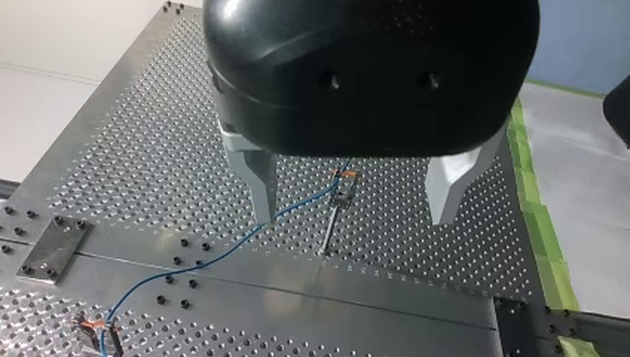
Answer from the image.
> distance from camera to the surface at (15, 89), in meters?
1.766
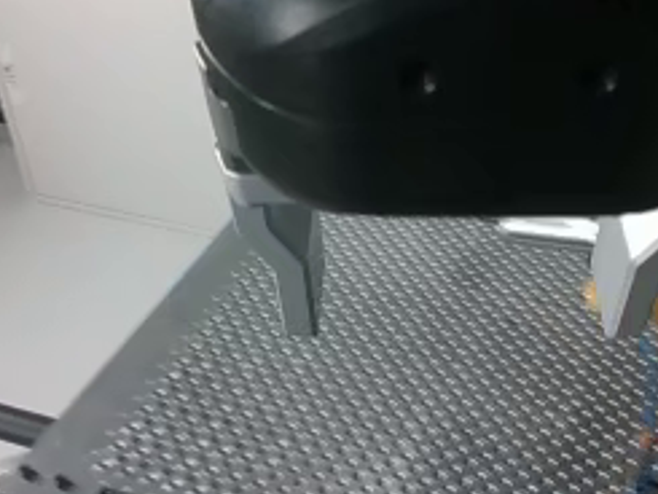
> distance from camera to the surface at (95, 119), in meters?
1.941
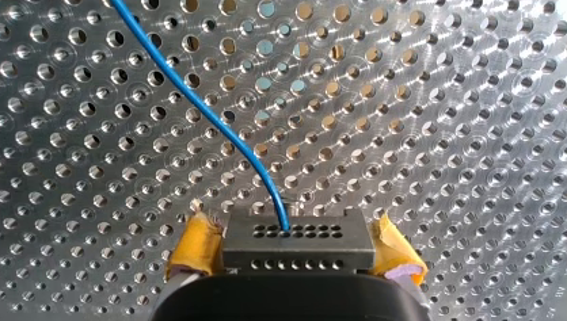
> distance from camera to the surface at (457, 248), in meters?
0.281
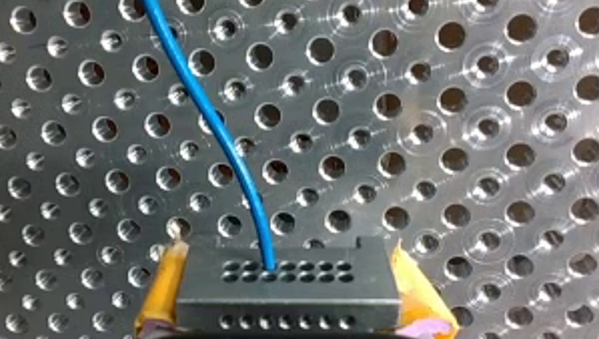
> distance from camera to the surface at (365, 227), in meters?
0.214
